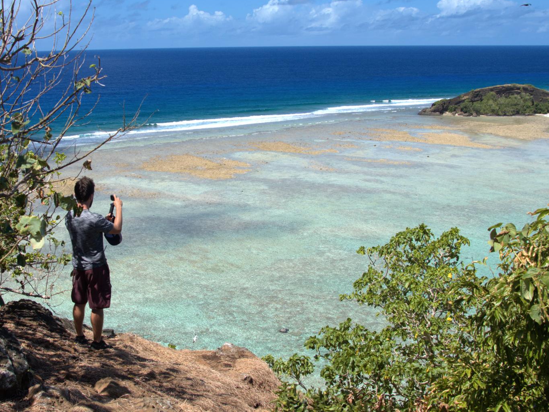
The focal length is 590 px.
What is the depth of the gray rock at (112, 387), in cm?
482.0
